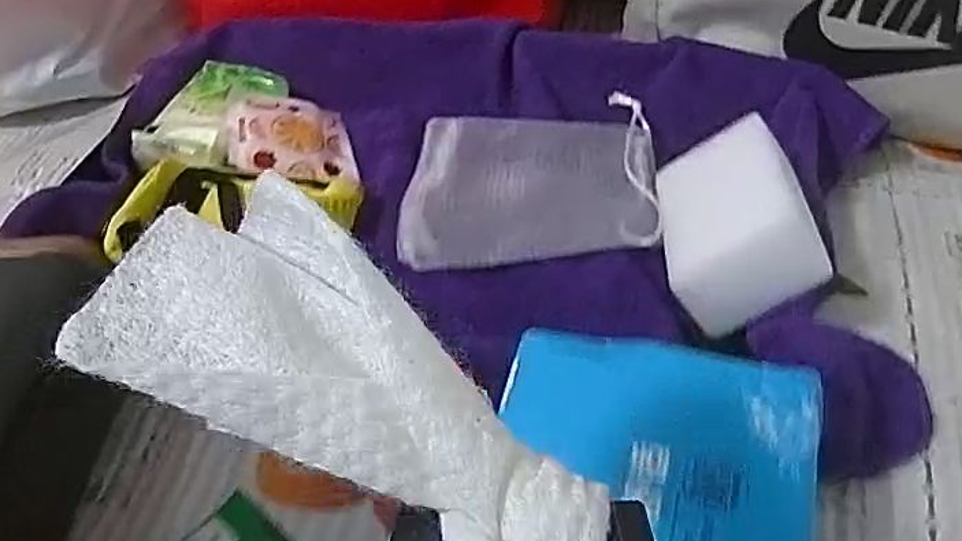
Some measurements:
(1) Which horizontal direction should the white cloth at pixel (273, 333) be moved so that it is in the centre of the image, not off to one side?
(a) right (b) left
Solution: (a) right
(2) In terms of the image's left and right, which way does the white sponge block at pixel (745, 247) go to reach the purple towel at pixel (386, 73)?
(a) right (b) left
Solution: (b) left
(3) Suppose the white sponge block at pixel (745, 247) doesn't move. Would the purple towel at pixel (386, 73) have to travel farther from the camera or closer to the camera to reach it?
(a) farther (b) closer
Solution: (b) closer
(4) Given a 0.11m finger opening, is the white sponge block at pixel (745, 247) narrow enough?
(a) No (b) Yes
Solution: (b) Yes
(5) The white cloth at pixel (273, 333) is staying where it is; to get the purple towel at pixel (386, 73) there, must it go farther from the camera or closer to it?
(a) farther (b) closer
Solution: (b) closer
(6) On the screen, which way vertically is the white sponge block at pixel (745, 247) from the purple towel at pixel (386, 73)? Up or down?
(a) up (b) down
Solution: (b) down
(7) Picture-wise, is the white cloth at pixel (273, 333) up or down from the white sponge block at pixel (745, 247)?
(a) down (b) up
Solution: (a) down
